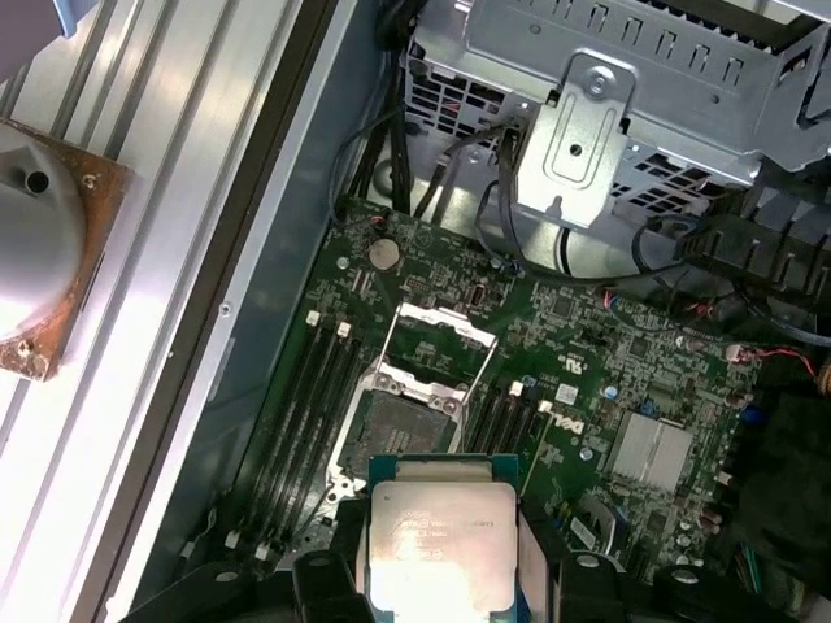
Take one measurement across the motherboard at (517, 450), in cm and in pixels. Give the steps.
Physical size ≈ 30.6 cm
Edge pixels: (277, 366), (717, 520)
Apparent size = √((717 - 277)² + (520 - 366)²) = 466 px
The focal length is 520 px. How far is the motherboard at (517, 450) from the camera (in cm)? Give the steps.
Depth = focal length × physical size / apparent size = 520 × 30.6 / 466 = 34.1 cm
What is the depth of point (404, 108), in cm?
33.1
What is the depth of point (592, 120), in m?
0.261
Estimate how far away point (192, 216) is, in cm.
35.8
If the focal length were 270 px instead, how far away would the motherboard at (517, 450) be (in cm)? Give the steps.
Depth = focal length × physical size / apparent size = 270 × 30.6 / 466 = 17.7 cm
